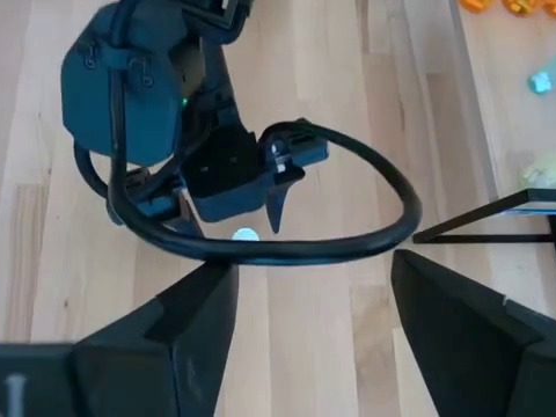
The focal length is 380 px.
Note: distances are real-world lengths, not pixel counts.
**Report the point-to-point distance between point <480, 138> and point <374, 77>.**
0.214 meters

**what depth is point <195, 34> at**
0.213 meters

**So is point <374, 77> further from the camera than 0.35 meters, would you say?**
yes

